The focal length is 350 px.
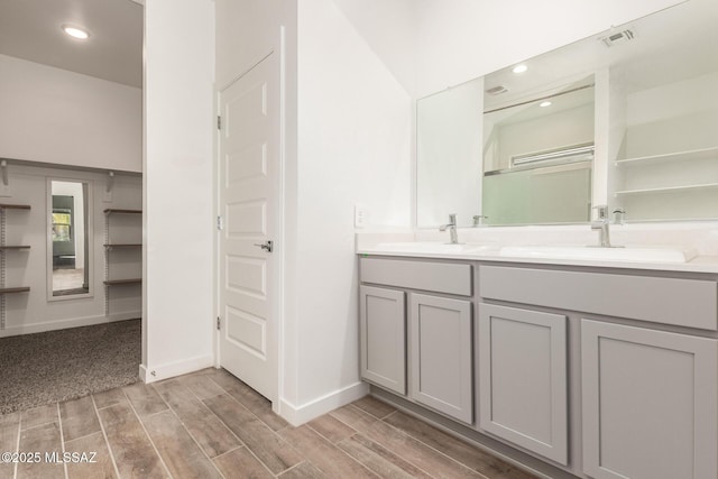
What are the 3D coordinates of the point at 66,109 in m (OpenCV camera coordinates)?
(-2.92, -1.30, 3.46)

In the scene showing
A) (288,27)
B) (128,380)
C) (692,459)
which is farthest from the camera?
(128,380)

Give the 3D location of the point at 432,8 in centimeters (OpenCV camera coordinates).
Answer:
(49, -154, 231)

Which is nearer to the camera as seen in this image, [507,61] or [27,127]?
[507,61]

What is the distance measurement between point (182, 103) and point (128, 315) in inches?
114

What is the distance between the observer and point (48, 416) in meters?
1.78

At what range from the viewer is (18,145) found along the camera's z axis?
3.20 meters

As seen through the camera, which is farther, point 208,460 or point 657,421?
point 208,460

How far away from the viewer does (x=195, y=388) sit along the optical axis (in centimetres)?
214

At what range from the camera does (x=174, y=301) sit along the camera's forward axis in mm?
2350

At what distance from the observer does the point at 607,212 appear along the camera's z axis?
1.55 metres

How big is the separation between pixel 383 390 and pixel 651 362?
1.29 metres

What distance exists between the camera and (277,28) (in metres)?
1.86

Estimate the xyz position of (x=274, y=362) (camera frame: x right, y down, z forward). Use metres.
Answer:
(-0.46, 0.67, 1.89)

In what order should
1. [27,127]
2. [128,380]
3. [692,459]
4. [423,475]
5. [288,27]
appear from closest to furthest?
[692,459], [423,475], [288,27], [128,380], [27,127]

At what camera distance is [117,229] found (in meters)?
4.00

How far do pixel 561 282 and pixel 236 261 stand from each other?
1.86 metres

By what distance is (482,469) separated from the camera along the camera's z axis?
1392 millimetres

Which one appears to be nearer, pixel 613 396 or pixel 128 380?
pixel 613 396

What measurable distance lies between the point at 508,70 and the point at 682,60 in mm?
746

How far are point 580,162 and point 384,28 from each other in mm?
1408

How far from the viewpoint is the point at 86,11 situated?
2.69 m

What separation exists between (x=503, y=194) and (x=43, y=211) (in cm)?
436
